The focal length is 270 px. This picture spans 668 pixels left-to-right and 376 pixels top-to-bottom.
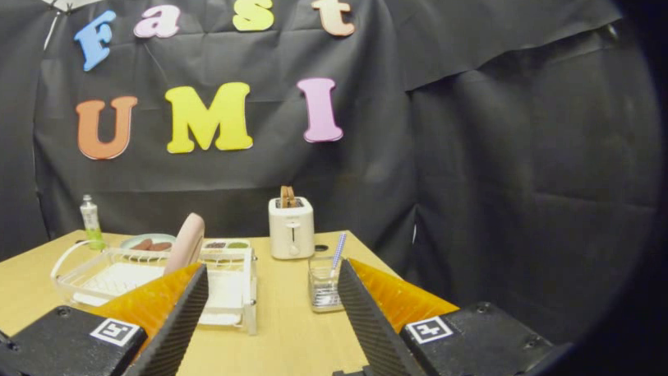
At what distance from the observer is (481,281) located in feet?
2.479

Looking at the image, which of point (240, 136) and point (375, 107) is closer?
point (240, 136)

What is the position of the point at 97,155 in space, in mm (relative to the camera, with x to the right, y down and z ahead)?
(-969, -129, 766)

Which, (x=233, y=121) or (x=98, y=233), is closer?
(x=98, y=233)

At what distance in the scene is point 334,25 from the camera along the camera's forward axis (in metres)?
1.024

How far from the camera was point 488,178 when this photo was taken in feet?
2.489

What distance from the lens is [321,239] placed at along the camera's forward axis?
36.42 inches

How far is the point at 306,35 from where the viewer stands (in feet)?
3.275

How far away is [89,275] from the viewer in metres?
0.395

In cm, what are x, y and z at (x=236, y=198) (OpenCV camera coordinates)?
(-37.5, 5.2, 97.9)

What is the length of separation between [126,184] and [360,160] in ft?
3.241

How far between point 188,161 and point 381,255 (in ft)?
3.145

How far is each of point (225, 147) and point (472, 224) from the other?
3.215ft

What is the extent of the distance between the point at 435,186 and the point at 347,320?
0.766 meters

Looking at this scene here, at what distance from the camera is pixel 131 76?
30.58 inches

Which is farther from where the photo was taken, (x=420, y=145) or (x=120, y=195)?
(x=420, y=145)

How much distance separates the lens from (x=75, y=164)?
723 millimetres
